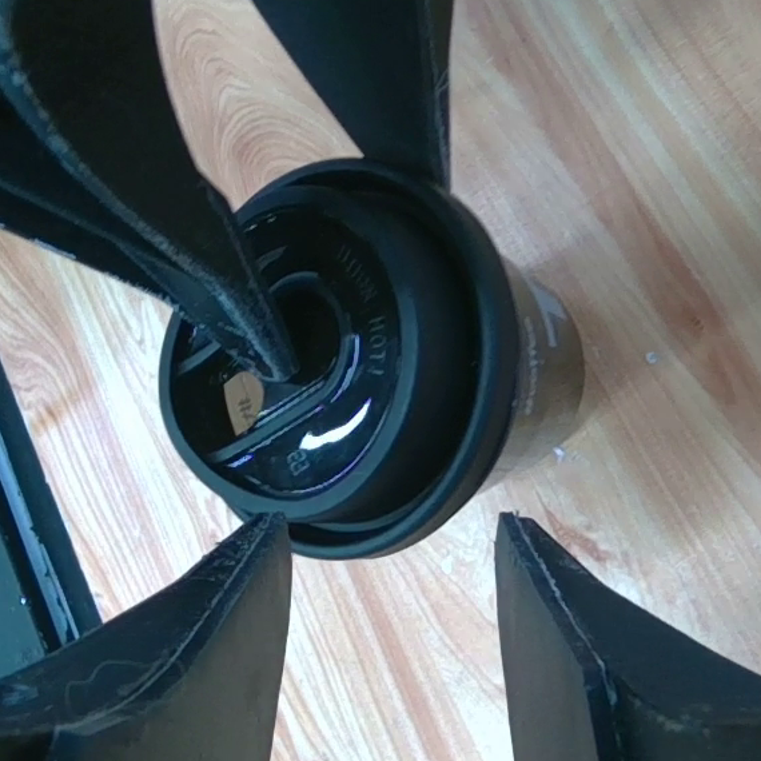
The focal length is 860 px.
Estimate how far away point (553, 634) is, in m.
0.092
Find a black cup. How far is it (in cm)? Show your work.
Pixel: (430, 397)
Opposite edges: (229, 502), (486, 237)
Span in the image = √((486 - 229)² + (502 - 237)²) = 369 px
True span ≈ 7.7 cm
Depth = focal length × true span / span in the image = 860 × 7.7 / 369 = 17.9 cm
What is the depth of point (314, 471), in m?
0.177
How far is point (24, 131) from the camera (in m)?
0.145
